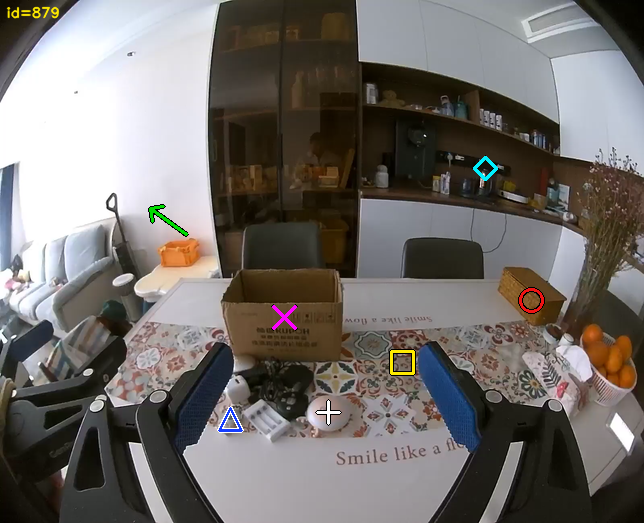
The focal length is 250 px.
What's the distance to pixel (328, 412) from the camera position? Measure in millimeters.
~360 mm.
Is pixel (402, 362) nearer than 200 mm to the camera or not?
No.
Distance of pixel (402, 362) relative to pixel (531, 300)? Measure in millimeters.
~498 mm.
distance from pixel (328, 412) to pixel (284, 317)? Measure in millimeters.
~189 mm.
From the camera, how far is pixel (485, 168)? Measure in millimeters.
~1423 mm.
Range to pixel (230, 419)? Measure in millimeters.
~345 mm.
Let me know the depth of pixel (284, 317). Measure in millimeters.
~450 mm.
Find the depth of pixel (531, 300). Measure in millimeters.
~582 mm.
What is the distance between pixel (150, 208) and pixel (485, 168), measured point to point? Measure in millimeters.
~2639 mm.
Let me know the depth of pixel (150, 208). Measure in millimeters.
~1618 mm.
